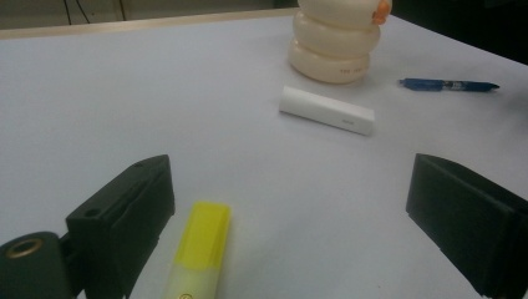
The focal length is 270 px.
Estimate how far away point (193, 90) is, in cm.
27.9
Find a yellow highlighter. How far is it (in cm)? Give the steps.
Pixel: (194, 272)
Edges: (178, 247), (221, 257)
Apparent size = √((221 − 178)² + (257 − 247)²) = 44 px
Physical size ≈ 2.3 cm
Distance from the camera = focal length × physical size / apparent size = 270 × 2.3 / 44 = 14.1 cm
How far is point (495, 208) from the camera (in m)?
0.063
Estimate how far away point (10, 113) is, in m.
0.221
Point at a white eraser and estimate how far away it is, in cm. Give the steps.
Pixel: (349, 116)
Edges: (282, 98), (373, 123)
Apparent size = √((373 − 282)² + (123 − 98)²) = 94 px
Physical size ≈ 8.7 cm
Distance from the camera = focal length × physical size / apparent size = 270 × 8.7 / 94 = 25.0 cm
